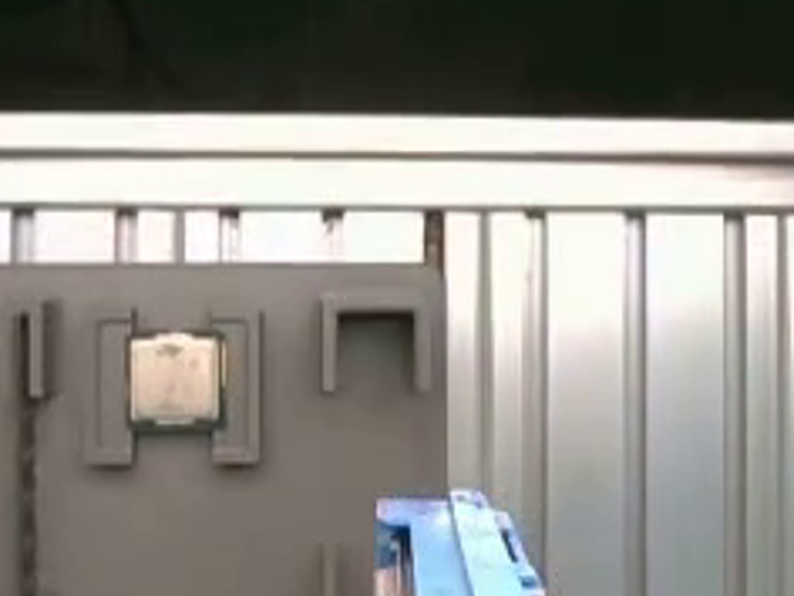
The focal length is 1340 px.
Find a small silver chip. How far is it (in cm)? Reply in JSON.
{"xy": [179, 372], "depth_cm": 49.3}
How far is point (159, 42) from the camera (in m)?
1.336
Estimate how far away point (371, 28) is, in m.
1.347
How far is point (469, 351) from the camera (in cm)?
52.2
